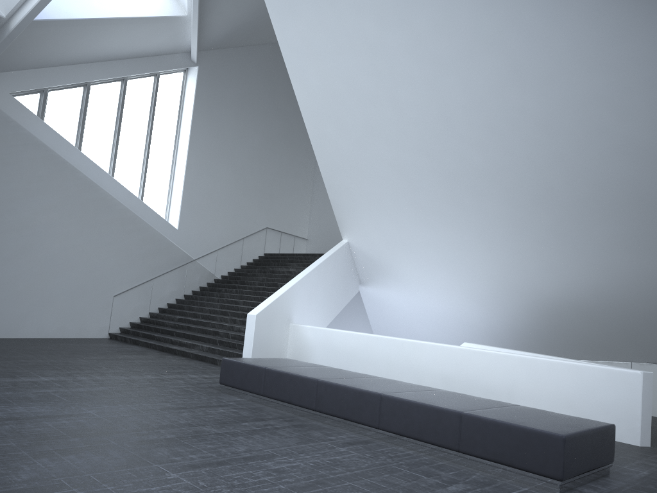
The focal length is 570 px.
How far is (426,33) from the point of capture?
1005 cm

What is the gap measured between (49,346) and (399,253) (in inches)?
367

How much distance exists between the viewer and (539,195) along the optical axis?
10907 mm

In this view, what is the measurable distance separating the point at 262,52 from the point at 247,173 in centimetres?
512

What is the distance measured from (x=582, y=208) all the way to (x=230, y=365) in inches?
270

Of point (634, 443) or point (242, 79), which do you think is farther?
point (242, 79)

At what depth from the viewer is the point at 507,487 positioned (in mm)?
5601

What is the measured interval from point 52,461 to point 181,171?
1575 cm

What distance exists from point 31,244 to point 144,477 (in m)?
12.0

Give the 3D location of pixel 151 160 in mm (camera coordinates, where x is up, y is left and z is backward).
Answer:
(2914, 5969, -19212)

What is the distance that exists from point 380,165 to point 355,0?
4182 mm

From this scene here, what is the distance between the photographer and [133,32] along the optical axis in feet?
52.7

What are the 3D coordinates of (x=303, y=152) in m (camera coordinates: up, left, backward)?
(4.37, 1.18, -26.47)

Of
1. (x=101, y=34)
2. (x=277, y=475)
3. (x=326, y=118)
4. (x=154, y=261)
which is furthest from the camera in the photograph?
(x=154, y=261)

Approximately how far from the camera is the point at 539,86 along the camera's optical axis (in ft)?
30.2

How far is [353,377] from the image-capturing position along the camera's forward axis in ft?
28.0

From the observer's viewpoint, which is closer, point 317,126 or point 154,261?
point 317,126

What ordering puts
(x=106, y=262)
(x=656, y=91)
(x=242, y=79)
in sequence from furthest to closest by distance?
(x=242, y=79) → (x=106, y=262) → (x=656, y=91)

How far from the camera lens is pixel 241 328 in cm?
1498

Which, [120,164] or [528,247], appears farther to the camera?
[120,164]

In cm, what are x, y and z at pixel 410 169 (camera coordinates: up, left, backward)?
(178, -190, -1311)

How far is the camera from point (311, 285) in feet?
50.4

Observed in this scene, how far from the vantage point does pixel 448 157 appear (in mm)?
11949
